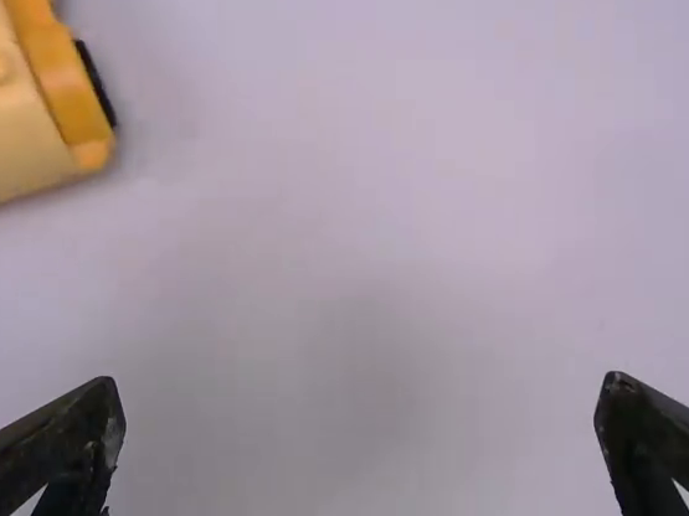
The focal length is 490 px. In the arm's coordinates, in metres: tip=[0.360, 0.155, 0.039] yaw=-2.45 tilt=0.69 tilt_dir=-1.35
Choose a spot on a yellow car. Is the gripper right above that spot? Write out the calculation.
Yellow car: pixel (20, 82)
Spot straight below the gripper: (283, 358)
Offset right in the image ≈ -0.073 m
Offset up in the image ≈ 0.072 m
Image right, in the arm's axes = (cos(yaw), sin(yaw)) = (cos(-2.45), sin(-2.45)) = (-0.770, -0.638)
Image up, in the arm's axes = (-sin(yaw), cos(yaw)) = (0.638, -0.770)
Move = offset right × image right + offset up × image up = -0.073 × (-0.770, -0.638) + 0.072 × (0.638, -0.770) = (0.102, -0.009) m
Goal = tip + move = (0.360, 0.155) + (0.102, -0.009) = (0.462, 0.146) m
Distance to move = √(0.102² + (-0.009)²) = 0.102 m
Lined up (within 0.02 m)? 0.102 ≥ 0.02, so no
